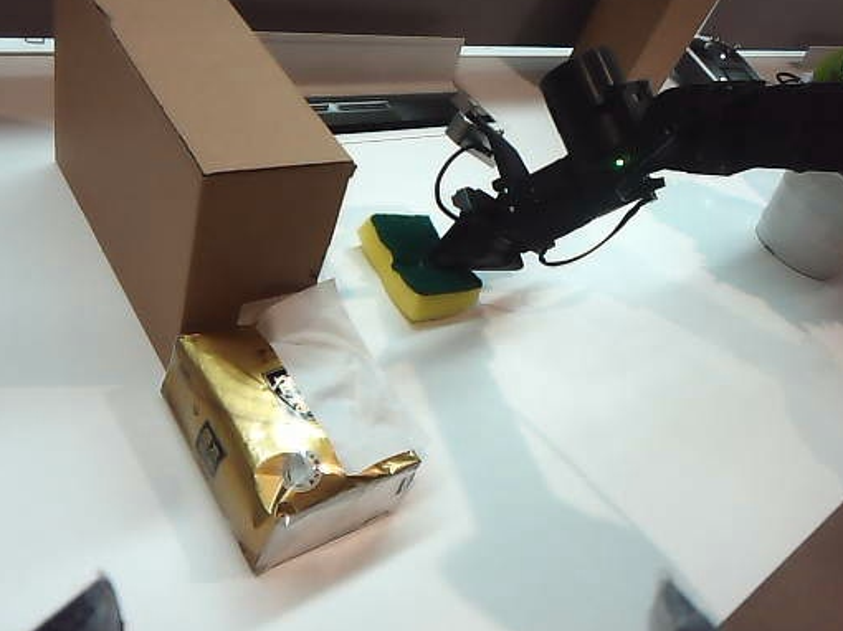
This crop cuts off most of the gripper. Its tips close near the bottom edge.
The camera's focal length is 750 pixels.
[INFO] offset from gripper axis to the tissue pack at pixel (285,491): left 8 cm; down 20 cm
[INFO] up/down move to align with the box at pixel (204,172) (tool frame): down 4 cm
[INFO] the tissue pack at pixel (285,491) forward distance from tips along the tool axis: 24 cm
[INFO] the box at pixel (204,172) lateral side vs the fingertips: left
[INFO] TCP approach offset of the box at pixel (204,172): 30 cm
